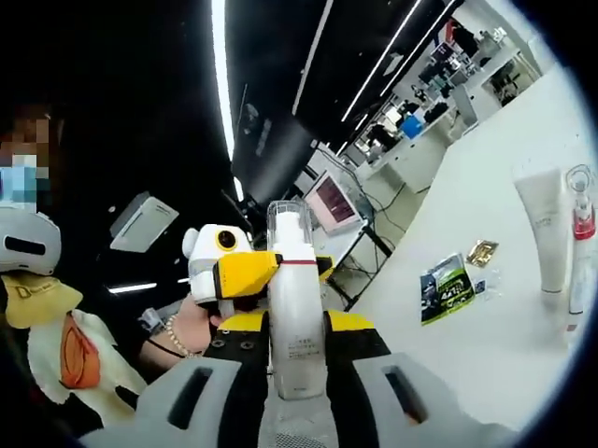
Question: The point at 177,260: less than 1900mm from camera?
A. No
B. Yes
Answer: A

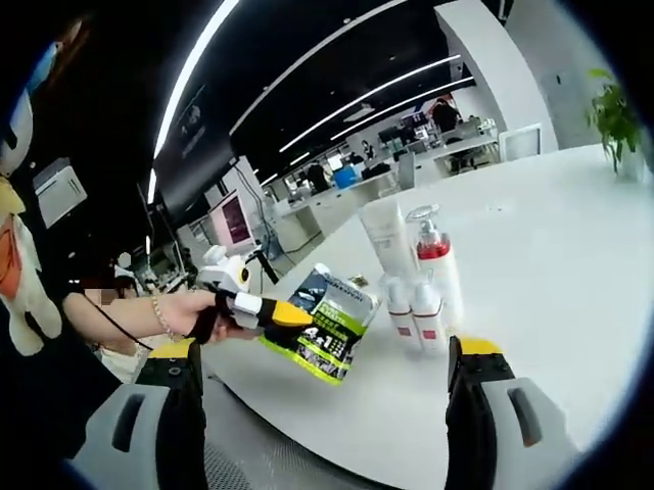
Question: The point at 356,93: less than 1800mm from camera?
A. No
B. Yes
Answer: A

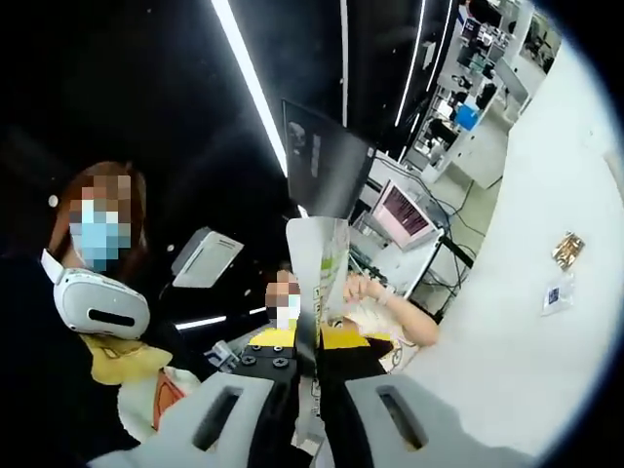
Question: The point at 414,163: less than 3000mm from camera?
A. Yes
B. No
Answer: B

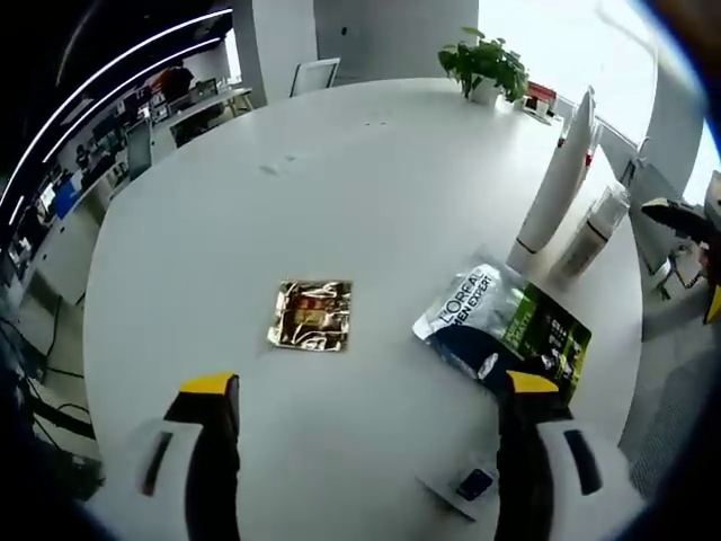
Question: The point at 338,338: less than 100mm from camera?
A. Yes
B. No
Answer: B

